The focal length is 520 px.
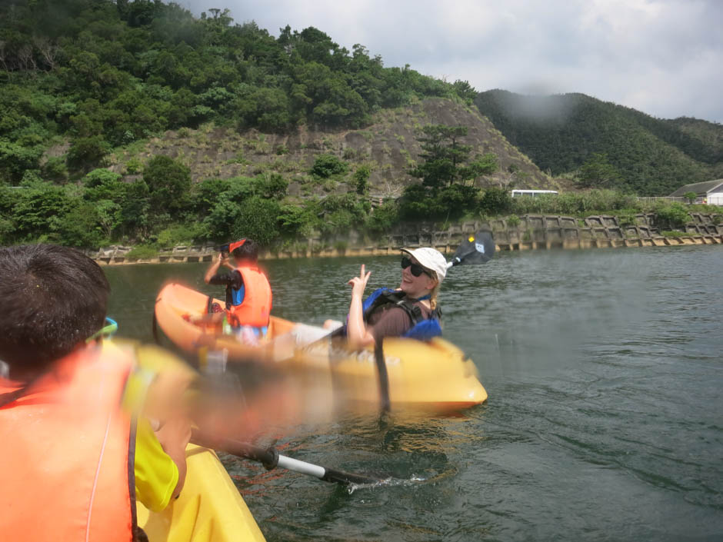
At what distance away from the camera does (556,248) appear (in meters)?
27.4

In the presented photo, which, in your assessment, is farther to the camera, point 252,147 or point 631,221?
point 252,147

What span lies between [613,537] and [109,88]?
51609 millimetres

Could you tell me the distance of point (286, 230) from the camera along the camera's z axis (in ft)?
90.0

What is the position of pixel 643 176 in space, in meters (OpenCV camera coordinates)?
(39.64, -13.30, 73.25)

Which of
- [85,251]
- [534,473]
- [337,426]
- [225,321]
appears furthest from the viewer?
[85,251]

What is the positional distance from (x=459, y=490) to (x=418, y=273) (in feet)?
5.18

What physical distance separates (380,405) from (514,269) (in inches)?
528

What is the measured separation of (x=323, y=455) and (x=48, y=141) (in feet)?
143

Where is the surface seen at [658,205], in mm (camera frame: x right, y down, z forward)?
(16836, -3703, 29500)

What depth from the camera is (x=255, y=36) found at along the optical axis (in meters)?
62.4

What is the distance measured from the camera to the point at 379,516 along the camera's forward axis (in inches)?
116

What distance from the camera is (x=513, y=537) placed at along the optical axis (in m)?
2.75

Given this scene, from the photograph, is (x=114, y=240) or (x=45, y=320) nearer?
(x=45, y=320)

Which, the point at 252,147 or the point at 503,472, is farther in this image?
the point at 252,147

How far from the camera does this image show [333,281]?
14922 mm

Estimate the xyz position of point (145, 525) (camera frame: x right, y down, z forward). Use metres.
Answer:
(-0.80, 0.95, 1.94)

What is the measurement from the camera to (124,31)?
186ft

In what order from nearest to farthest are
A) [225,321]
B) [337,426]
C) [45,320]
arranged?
[45,320]
[337,426]
[225,321]

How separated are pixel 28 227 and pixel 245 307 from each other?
27.8 meters

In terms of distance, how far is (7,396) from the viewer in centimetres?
126

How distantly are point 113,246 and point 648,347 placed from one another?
88.5 ft

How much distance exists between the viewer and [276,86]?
49594 millimetres
